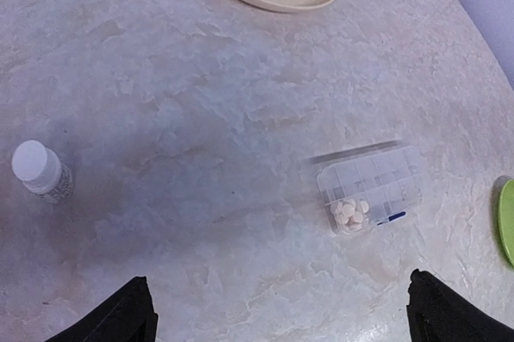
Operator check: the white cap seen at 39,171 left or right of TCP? Left.
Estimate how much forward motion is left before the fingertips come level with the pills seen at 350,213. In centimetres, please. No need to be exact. About 16 centimetres.
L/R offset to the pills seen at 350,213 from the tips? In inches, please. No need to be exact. 3 inches right.
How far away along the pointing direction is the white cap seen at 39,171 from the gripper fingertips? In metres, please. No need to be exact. About 0.07 metres.
